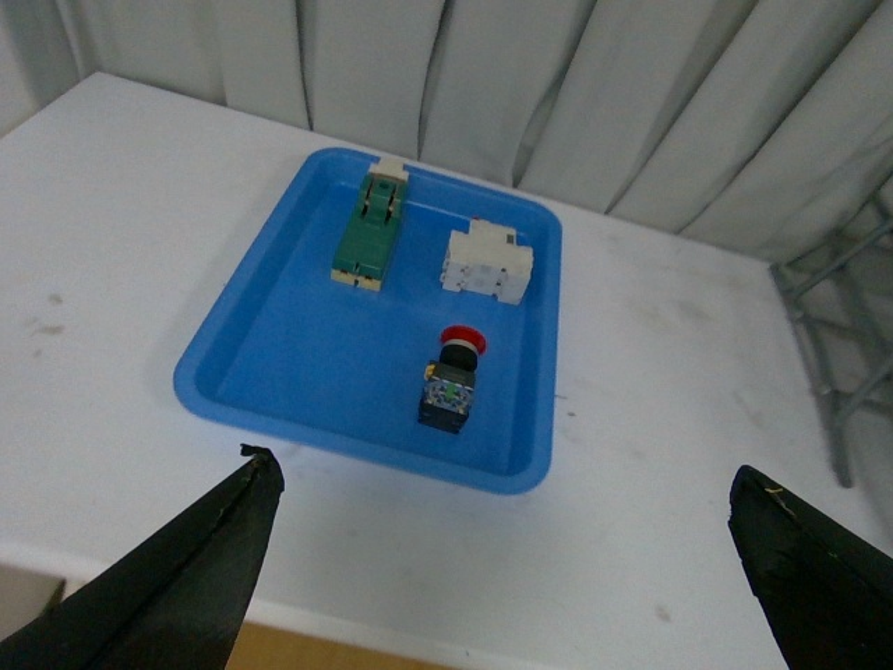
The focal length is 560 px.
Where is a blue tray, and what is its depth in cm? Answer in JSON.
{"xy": [302, 356], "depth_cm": 42.5}
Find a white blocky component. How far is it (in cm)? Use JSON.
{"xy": [484, 261], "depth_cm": 47.5}
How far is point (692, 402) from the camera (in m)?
0.476
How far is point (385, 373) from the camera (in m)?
0.430
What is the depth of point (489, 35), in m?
0.483
